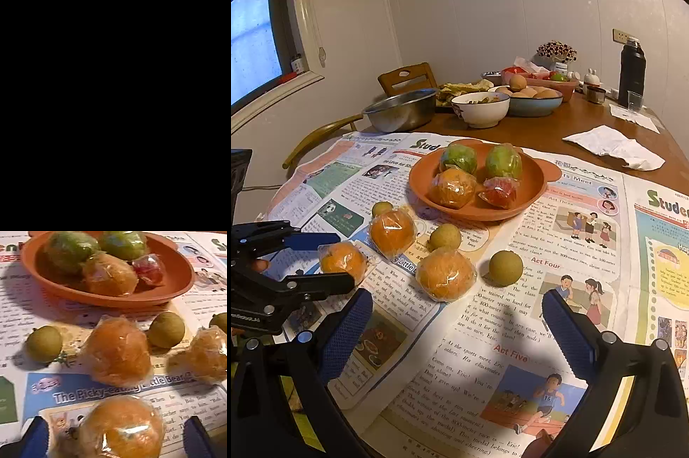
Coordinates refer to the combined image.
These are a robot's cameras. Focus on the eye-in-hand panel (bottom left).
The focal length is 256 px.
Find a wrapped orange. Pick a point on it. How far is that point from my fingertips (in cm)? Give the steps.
Where the fingertips would meet: pixel (113, 426), depth ~ 13.1 cm
Wrapped orange: pixel (123, 439), depth ~ 10.1 cm
Forward = object depth - fingertip depth = 10.1 - 13.1 = -3.0 cm
Right of the fingertips ~ 0.4 cm
Down from the fingertips ~ -0.2 cm
Total distance = sqrt(forward**2 + right**2 + down**2) = sqrt((-3.0)**2 + 0.4**2 + (-0.2)**2) = 3.0 cm
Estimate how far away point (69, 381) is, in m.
0.15
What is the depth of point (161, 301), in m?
0.19
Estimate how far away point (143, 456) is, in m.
0.10
